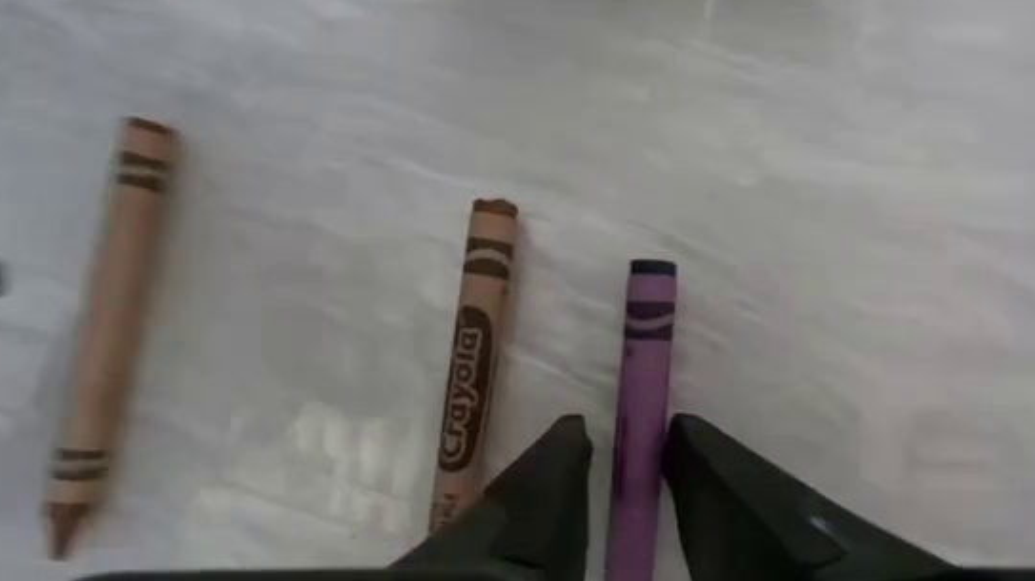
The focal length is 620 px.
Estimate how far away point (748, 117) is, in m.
0.103
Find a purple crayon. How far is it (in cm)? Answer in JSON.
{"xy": [652, 273], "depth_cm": 9.9}
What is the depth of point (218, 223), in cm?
11.9
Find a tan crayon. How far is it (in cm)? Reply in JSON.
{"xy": [122, 267], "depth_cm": 11.8}
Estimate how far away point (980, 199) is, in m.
0.098
